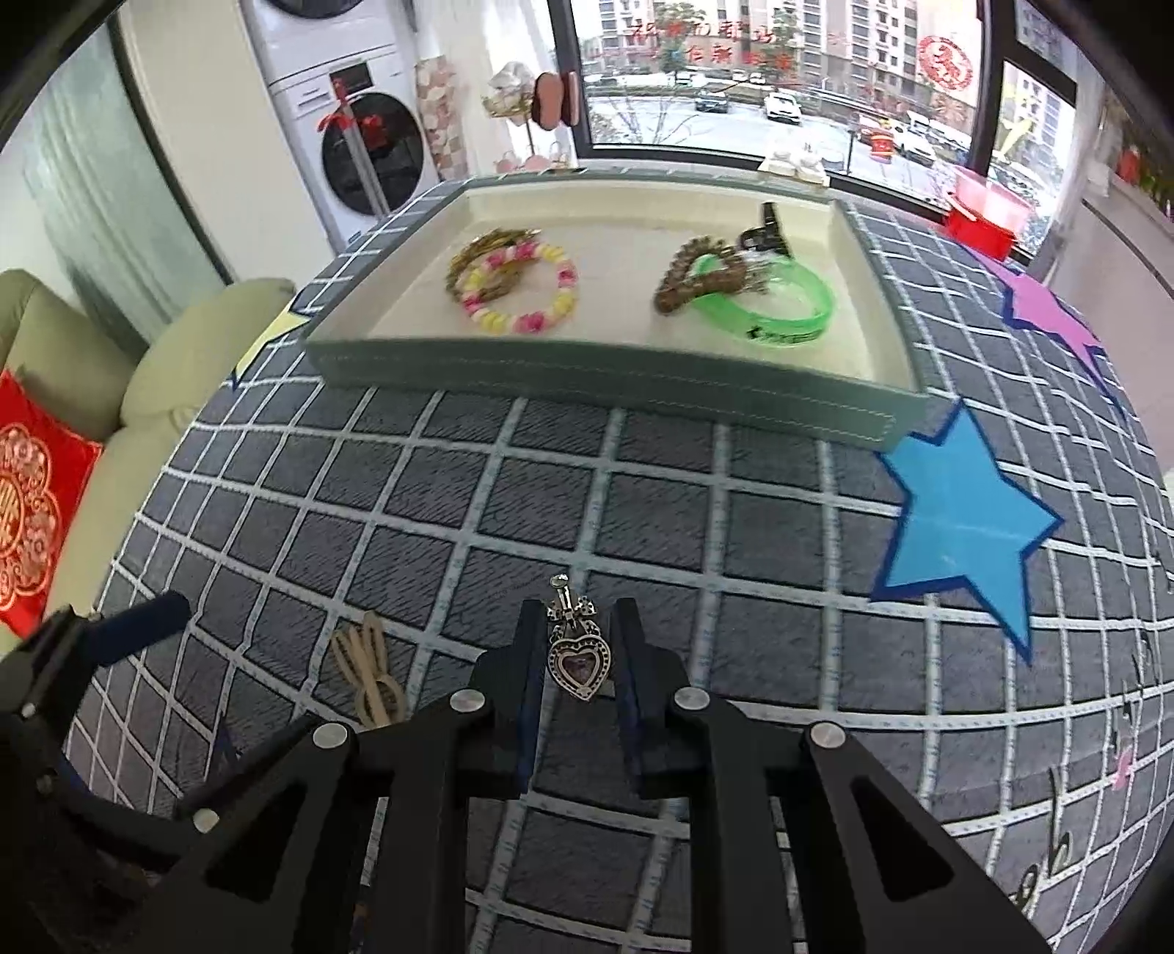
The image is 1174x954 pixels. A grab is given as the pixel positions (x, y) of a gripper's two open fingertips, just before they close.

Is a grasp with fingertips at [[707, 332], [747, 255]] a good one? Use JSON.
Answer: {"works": true}

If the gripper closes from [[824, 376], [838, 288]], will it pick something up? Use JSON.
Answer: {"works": false, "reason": "slips"}

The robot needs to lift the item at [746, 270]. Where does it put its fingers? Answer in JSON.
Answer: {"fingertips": [[649, 277], [770, 299]]}

